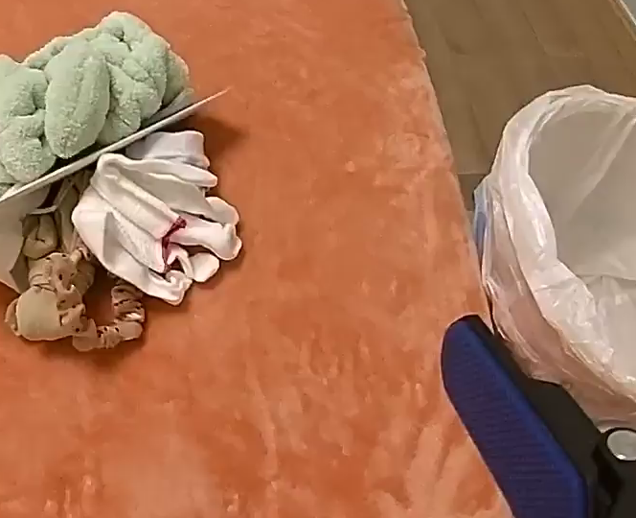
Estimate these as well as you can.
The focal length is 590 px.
In this image, the depth of the spot at pixel <546, 500> is roughly 83 millimetres.
The actual distance between the spot at pixel <20, 253> and the spot at pixel <292, 353> is close to 176 millimetres.
Between the spot at pixel <488, 192> and the spot at pixel <293, 435>, the lens is nearest to the spot at pixel <293, 435>.
Comparing the spot at pixel <165, 228> with the spot at pixel <543, 140>, the nearer to the camera is the spot at pixel <165, 228>.
The range from the camera to the spot at pixel <20, 253> is 326 millimetres.
Measured from the camera, the spot at pixel <292, 353> is 353 millimetres away.
